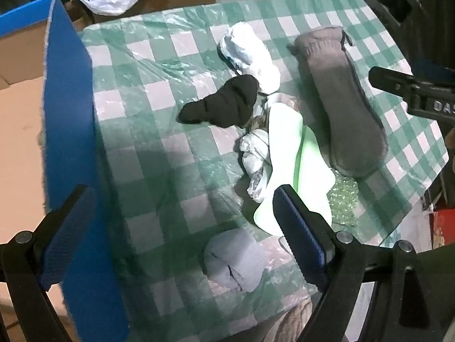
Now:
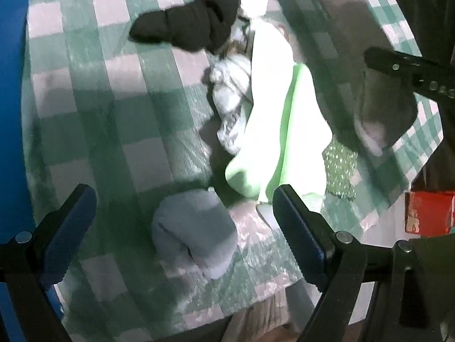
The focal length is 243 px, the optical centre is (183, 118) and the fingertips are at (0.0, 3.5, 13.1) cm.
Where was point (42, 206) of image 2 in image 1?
[120, 249]
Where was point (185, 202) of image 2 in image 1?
[226, 237]
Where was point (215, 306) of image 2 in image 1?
[250, 316]
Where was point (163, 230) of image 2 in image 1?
[213, 257]
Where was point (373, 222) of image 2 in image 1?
[377, 243]
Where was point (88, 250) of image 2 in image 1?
[156, 277]
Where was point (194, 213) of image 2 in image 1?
[233, 244]
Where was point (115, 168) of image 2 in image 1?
[175, 217]
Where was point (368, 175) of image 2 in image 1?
[371, 206]
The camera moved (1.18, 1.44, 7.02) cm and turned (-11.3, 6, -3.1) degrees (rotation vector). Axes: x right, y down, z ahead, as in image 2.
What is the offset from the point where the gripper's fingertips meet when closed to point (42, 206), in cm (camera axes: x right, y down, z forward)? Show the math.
Same point in image 1: (120, 249)
Lens distortion: too large to triangulate
Estimated depth ≈ 14.0 cm
Right of the camera ≈ -9.8 cm
Down from the camera ≈ 6.0 cm
Offset = (right, down, depth) − fingertips = (-9.8, 6.0, 14.0) − (0.0, 3.5, 13.1) = (-9.8, 2.5, 0.9) cm
Is that point where the fingertips would close? no
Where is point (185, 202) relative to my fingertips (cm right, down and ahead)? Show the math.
Same point in image 1: (226, 237)
Lens distortion: too large to triangulate
Estimated depth ≈ 13.9 cm
Right of the camera ≈ 0.1 cm
Down from the camera ≈ 5.0 cm
Offset = (right, down, depth) − fingertips = (0.1, 5.0, 13.9) − (0.0, 3.5, 13.1) = (0.1, 1.5, 0.8) cm
Is that point where the fingertips would close? maybe
